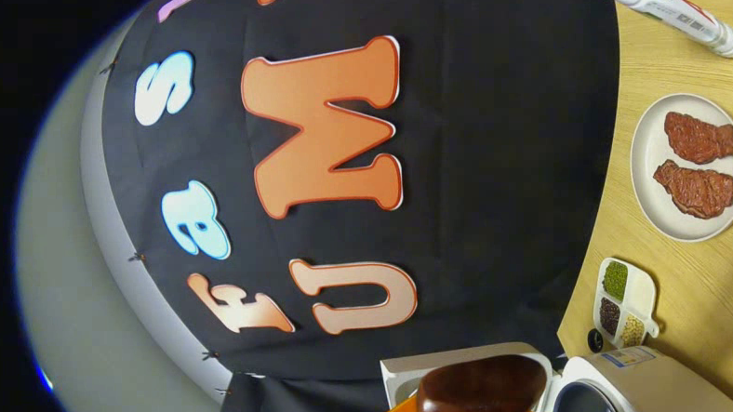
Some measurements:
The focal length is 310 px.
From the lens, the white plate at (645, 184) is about 29.4 centimeters away.
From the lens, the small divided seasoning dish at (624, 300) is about 32.1 centimeters away.
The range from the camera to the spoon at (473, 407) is 5.7 centimeters.
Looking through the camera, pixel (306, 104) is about 53.4 centimeters away.
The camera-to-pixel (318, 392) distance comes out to 93.8 centimeters.
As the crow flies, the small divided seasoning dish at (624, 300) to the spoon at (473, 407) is 47.5 centimeters.
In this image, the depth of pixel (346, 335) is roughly 86.2 centimeters.
